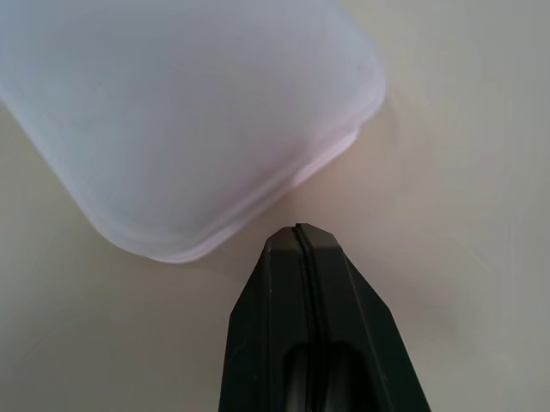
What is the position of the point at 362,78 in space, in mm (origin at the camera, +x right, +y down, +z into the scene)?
(25, -35, 93)

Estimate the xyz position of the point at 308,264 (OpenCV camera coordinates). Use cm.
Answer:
(0.8, 1.2, 7.0)

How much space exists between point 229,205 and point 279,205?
0.077ft

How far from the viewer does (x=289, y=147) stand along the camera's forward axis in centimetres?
8.5

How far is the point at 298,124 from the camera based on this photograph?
0.087 meters

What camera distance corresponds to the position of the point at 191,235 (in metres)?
0.081

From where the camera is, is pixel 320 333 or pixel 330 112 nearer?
pixel 320 333

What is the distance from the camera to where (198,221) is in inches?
3.15

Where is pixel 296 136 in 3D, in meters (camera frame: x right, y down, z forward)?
(0.007, -0.018, 0.086)

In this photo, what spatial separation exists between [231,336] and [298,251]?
0.023 meters

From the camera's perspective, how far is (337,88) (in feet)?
0.297

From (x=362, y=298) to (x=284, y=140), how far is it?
42 mm

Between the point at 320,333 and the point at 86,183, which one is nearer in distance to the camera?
the point at 320,333

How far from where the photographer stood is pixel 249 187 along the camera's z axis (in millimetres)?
82

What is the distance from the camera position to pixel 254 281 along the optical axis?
0.073m

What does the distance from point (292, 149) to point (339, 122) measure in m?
0.016

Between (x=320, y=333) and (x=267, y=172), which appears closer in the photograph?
(x=320, y=333)

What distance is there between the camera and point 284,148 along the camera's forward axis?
0.085 m

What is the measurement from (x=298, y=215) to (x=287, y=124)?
0.029 meters

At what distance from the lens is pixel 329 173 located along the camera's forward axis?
0.108m
